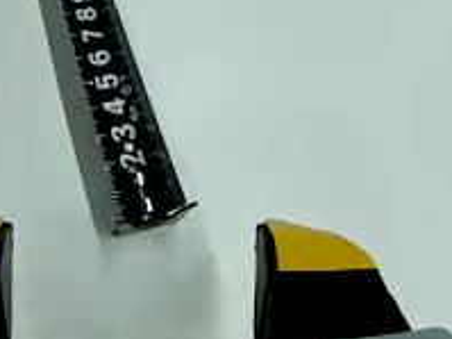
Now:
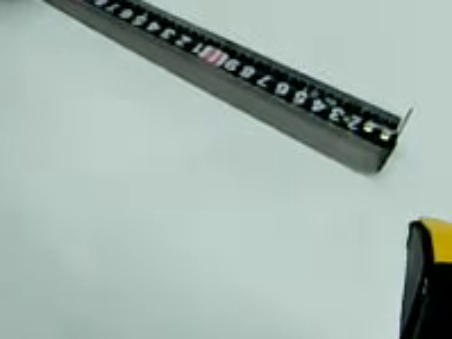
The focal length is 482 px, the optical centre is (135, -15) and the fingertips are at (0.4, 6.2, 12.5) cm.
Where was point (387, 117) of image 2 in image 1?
[171, 187]
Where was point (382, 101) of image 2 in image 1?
[183, 166]
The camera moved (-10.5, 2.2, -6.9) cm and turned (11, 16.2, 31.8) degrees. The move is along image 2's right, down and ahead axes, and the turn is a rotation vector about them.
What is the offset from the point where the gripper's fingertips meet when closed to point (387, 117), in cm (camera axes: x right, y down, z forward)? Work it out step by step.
Same point in image 1: (171, 187)
Lens distortion: too large to triangulate
Depth ~ 19.9 cm
Right of the camera ~ 11.9 cm
Down from the camera ~ 6.2 cm
From the fingertips = (right, down, depth) - fingertips = (11.9, 6.2, 19.9) - (0.4, 6.2, 12.5) = (11.5, 0.0, 7.4) cm
Would the fingertips close on that exact spot? no
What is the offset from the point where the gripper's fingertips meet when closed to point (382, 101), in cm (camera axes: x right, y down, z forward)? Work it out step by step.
Same point in image 1: (183, 166)
Lens distortion: too large to triangulate
Depth ~ 22.2 cm
Right of the camera ~ 12.8 cm
Down from the camera ~ 6.0 cm
From the fingertips = (right, down, depth) - fingertips = (12.8, 6.0, 22.2) - (0.4, 6.2, 12.5) = (12.4, -0.2, 9.7) cm
Would the fingertips close on that exact spot? no
